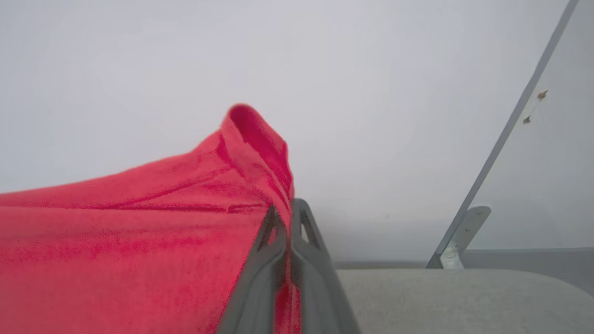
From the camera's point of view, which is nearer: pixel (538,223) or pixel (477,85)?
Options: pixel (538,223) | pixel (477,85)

pixel (477,85)

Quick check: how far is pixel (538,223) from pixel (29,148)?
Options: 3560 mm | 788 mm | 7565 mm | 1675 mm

788 mm

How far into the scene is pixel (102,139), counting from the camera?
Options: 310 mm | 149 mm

310 mm

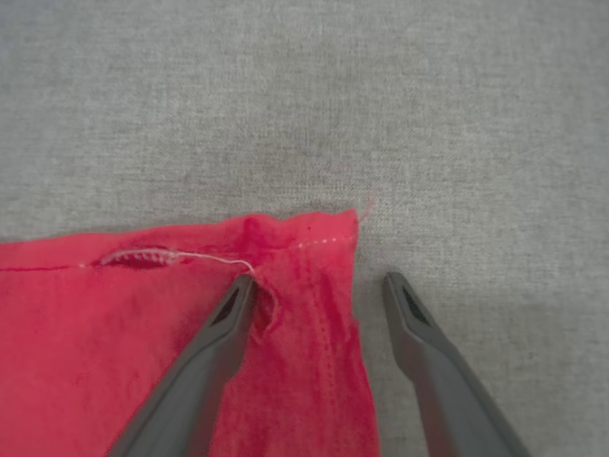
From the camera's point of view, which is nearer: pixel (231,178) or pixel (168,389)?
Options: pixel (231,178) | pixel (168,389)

pixel (168,389)

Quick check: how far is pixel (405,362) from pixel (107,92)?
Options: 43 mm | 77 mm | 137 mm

137 mm

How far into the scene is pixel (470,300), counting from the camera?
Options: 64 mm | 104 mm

104 mm

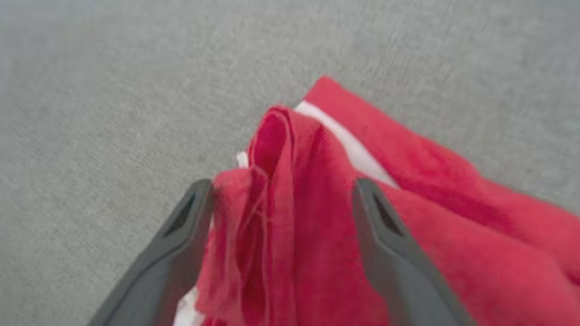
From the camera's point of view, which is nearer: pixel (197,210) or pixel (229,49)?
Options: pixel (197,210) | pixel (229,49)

pixel (197,210)

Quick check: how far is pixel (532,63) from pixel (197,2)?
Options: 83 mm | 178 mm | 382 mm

178 mm

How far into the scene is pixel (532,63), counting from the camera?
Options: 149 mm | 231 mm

149 mm

